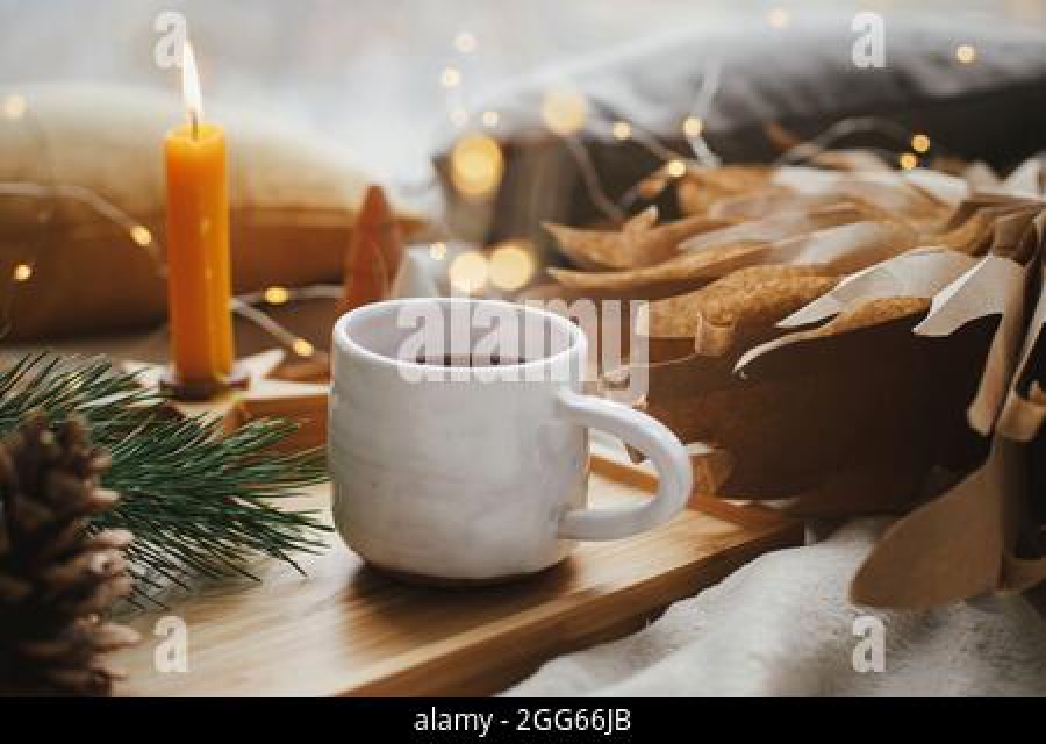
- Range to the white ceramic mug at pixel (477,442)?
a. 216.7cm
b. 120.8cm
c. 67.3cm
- c
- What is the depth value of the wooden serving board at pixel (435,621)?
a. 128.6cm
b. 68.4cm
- b
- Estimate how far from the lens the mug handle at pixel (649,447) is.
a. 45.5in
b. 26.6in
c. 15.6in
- b
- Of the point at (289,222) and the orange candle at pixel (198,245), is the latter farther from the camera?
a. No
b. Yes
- a
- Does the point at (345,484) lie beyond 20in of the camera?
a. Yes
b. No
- a
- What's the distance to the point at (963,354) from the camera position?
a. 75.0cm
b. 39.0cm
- a
